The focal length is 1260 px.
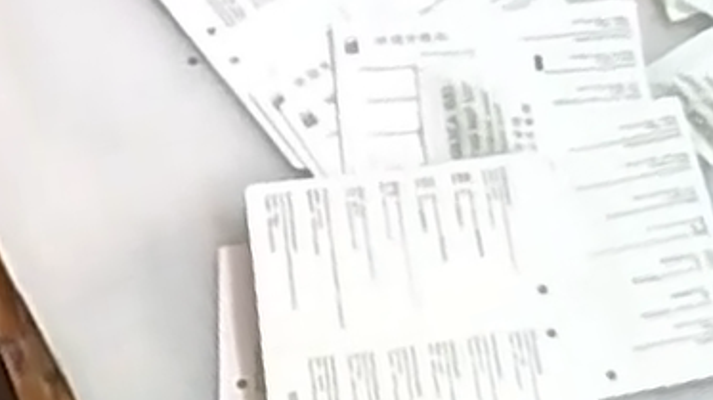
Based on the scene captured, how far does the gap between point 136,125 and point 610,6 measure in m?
0.162

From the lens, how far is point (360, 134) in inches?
15.93

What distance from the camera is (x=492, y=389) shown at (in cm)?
36.3

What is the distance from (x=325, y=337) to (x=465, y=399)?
0.145 ft

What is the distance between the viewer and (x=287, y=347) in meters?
0.366

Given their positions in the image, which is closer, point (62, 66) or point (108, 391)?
point (108, 391)

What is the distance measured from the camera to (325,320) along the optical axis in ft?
1.212

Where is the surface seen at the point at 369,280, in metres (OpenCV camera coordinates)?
(0.004, 0.024, 0.375)

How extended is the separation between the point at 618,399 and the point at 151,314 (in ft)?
0.465

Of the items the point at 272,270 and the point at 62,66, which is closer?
the point at 272,270

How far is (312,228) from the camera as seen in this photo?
1.247ft

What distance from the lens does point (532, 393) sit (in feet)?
1.191

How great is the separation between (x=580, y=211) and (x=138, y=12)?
160mm

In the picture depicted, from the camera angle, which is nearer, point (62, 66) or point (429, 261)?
point (429, 261)

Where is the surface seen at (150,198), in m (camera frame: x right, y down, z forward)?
(-0.065, -0.001, 0.398)

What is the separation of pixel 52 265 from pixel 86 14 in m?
0.088

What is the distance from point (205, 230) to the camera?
0.392 metres

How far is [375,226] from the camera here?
38.1cm

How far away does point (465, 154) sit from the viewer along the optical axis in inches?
15.53

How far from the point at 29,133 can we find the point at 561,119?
17.1cm

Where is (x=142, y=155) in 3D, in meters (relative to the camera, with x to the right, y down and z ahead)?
(-0.068, -0.014, 0.406)
